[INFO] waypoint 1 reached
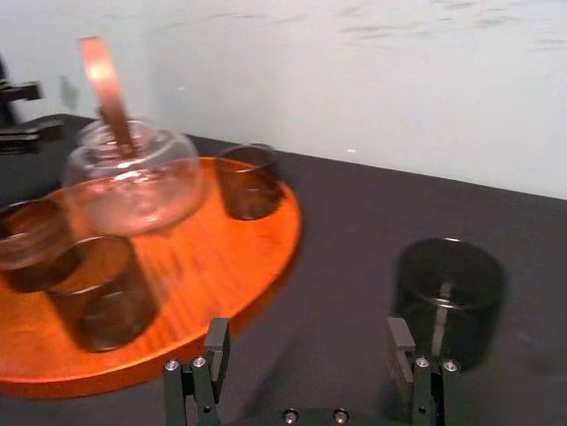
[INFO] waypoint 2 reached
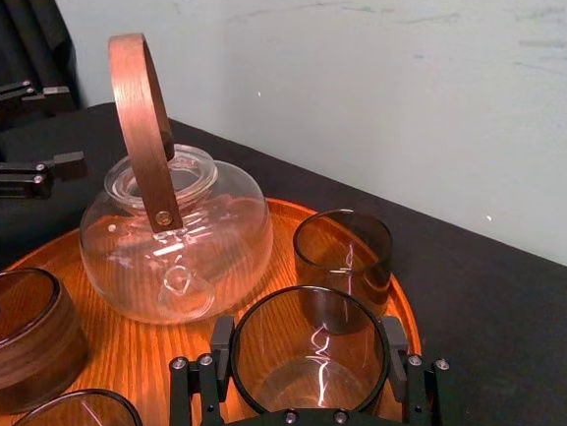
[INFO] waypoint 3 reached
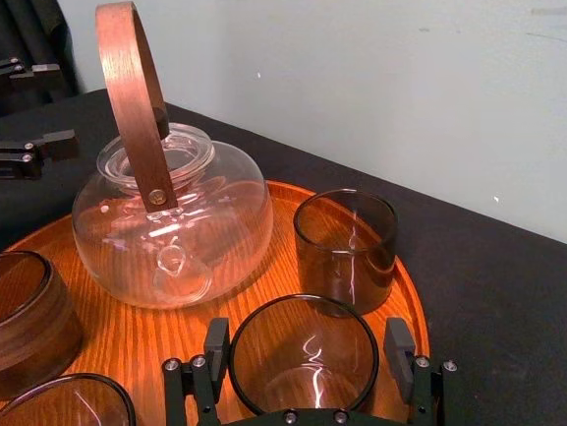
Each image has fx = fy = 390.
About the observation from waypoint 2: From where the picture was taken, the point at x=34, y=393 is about 23.0 centimeters away.
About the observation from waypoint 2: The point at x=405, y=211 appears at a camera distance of 38.0 centimeters.
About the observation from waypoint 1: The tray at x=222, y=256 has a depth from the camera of 35.7 centimeters.
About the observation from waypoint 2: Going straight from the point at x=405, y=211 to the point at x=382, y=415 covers 21.6 centimeters.
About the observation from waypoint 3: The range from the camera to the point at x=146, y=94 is 19.0 centimeters.
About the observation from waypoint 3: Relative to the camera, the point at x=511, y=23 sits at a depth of 26.1 centimeters.
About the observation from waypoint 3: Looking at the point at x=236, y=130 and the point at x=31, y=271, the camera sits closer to the point at x=31, y=271.
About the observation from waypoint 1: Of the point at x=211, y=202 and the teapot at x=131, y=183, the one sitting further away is the point at x=211, y=202.
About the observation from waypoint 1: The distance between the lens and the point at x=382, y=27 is 40.8 centimeters.
